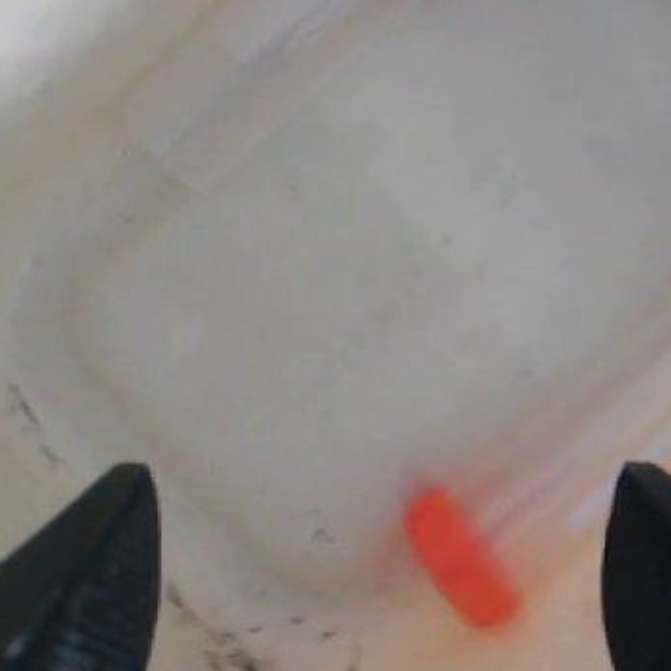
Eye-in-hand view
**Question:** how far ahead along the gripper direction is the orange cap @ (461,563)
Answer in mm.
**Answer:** 106 mm

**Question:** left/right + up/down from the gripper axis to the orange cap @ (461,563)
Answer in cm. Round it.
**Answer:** Right: 2 cm; down: 8 cm

